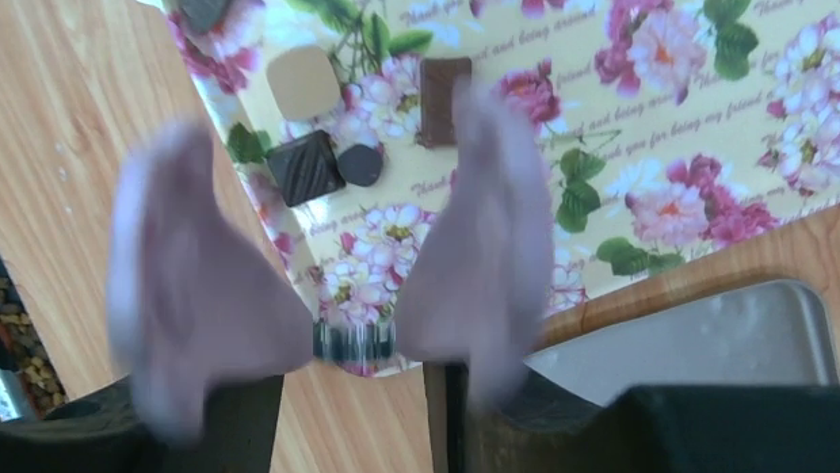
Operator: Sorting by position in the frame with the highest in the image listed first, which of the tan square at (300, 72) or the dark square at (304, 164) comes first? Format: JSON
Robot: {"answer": "the tan square"}
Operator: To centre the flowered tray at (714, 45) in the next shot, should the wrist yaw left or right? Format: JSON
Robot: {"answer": "right"}
